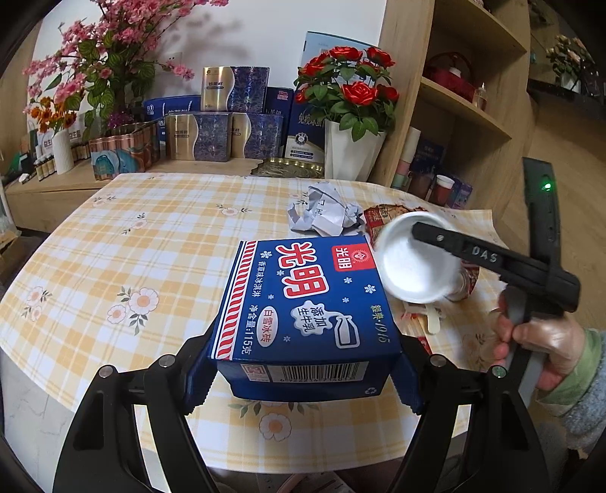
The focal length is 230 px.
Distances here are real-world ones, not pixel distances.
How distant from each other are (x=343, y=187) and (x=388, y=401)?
49.6 cm

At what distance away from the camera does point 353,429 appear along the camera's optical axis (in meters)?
0.16

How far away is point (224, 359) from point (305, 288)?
48mm

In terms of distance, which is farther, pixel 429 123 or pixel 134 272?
pixel 429 123

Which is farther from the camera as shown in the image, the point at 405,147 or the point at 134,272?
the point at 405,147

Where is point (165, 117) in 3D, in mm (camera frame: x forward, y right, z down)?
(616, -477, -471)

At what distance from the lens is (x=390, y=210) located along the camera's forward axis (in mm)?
379

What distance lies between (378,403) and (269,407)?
0.10 meters

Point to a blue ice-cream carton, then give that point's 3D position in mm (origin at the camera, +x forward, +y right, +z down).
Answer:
(307, 303), at (100, 3, 22)

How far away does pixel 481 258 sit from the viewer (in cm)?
13.4

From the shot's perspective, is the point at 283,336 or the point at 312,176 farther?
the point at 312,176

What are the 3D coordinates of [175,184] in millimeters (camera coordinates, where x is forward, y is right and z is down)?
(457, -285, -153)

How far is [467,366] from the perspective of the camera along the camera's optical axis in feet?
0.70

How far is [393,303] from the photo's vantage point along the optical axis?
0.28 m

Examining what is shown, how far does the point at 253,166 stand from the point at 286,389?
27.38 inches

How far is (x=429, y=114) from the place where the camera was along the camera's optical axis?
0.72 meters

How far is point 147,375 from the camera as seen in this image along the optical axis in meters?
0.06

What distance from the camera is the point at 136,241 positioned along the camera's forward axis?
0.29 m
